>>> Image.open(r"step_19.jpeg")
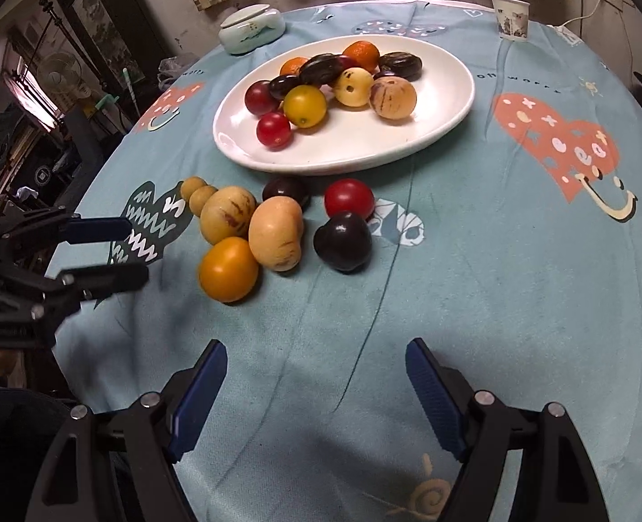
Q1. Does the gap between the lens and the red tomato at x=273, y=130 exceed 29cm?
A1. no

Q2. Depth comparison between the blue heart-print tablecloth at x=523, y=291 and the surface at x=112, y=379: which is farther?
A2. the surface at x=112, y=379

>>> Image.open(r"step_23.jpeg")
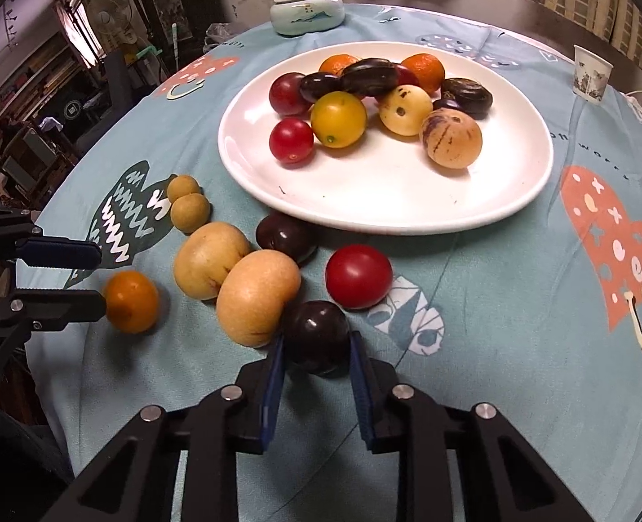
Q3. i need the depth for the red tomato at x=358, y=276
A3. 11.9cm

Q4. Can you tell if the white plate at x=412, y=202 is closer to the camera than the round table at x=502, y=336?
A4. no

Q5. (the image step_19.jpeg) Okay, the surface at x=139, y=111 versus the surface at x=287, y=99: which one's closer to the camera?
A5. the surface at x=287, y=99

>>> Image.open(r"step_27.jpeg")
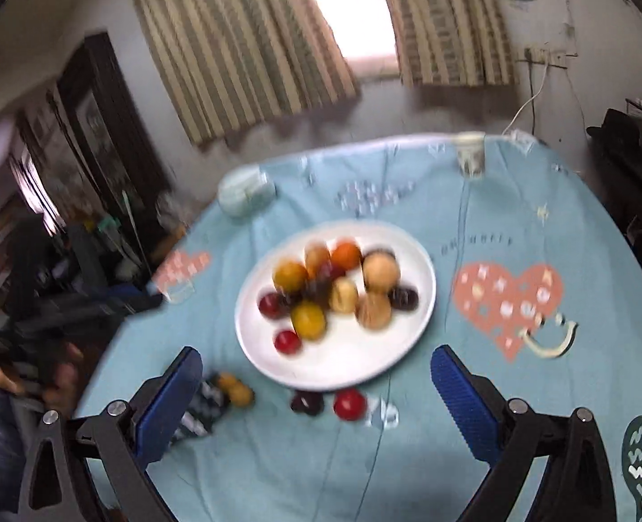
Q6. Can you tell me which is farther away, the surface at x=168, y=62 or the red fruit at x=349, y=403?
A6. the surface at x=168, y=62

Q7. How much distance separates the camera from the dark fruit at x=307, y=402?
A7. 24.8cm

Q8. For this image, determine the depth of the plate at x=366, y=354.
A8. 28.2cm

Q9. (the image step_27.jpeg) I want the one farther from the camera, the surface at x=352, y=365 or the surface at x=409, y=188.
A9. the surface at x=409, y=188

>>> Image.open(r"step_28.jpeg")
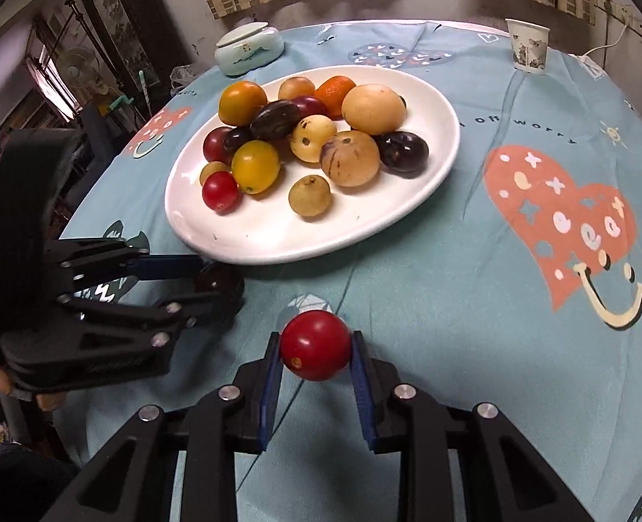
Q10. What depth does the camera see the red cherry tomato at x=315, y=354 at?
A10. 10.1cm

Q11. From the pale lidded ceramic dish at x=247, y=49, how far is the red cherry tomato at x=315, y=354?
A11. 50.8cm

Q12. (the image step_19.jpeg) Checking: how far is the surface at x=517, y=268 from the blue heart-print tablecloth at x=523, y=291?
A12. 1.5cm

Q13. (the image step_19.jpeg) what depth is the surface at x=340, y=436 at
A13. 12.4cm

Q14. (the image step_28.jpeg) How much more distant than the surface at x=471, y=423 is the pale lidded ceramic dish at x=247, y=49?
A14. 31.0cm

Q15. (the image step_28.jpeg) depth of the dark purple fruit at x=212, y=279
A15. 16.6cm

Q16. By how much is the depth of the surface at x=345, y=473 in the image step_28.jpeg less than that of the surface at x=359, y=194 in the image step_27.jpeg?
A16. 42.8cm

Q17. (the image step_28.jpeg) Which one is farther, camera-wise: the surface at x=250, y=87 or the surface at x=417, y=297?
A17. the surface at x=250, y=87

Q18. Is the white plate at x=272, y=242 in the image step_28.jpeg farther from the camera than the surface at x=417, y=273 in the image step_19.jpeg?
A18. yes

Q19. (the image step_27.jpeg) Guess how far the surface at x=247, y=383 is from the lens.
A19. 30.1cm

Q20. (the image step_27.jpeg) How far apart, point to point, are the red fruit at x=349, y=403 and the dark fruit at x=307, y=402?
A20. 4.5cm

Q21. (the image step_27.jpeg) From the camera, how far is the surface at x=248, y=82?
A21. 96.9cm

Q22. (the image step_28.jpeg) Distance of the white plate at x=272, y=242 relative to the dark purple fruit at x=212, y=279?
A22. 4.7cm

